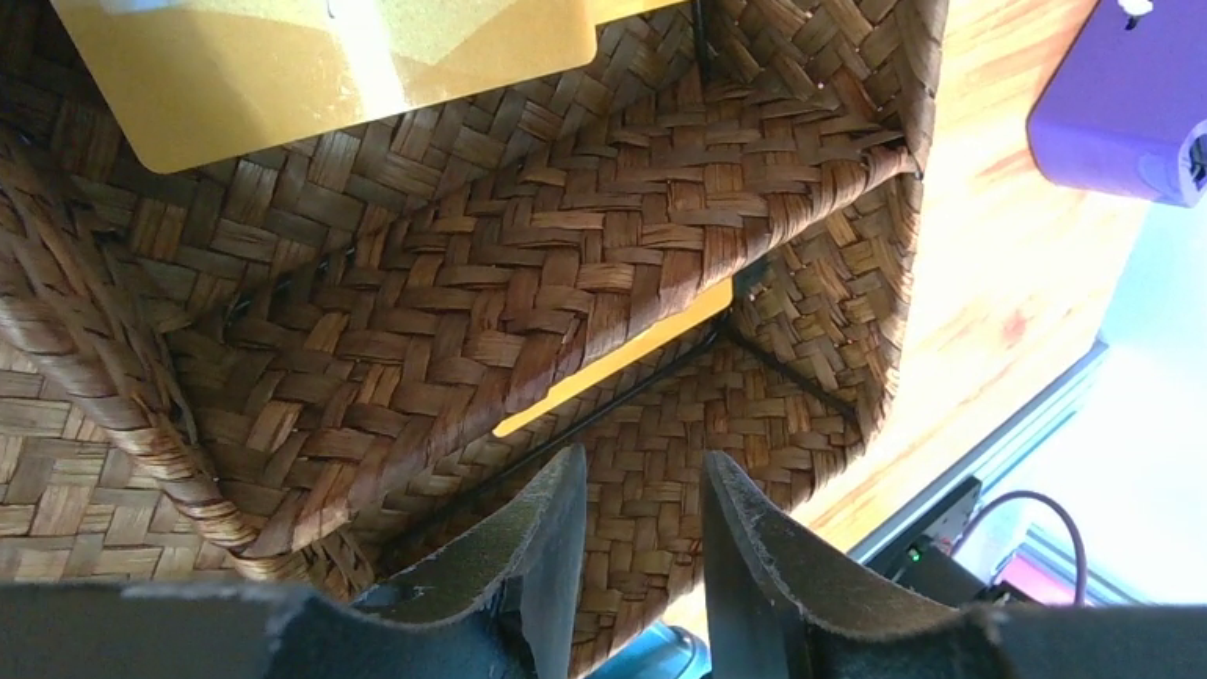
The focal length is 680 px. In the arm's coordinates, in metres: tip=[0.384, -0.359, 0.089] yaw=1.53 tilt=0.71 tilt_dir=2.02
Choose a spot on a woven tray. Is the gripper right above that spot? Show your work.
Woven tray: pixel (776, 152)
Going straight down, the gripper lands at: (492, 330)
Offset right in the picture ≈ 0.055 m
Offset up in the picture ≈ 0.054 m
Picture right, in the arm's axes = (cos(yaw), sin(yaw)) = (cos(1.53), sin(1.53)) = (0.041, 0.999)
Picture up, in the arm's axes = (-sin(yaw), cos(yaw)) = (-0.999, 0.041)
Move = offset right × picture right + offset up × picture up = 0.055 × (0.041, 0.999) + 0.054 × (-0.999, 0.041) = (-0.052, 0.057) m
New position = tip + move = (0.384, -0.359) + (-0.052, 0.057) = (0.332, -0.302) m
Length of the move = √((-0.052)² + 0.057²) = 0.077 m
Lined up (within 0.02 m)? 0.077 ≥ 0.02, so no
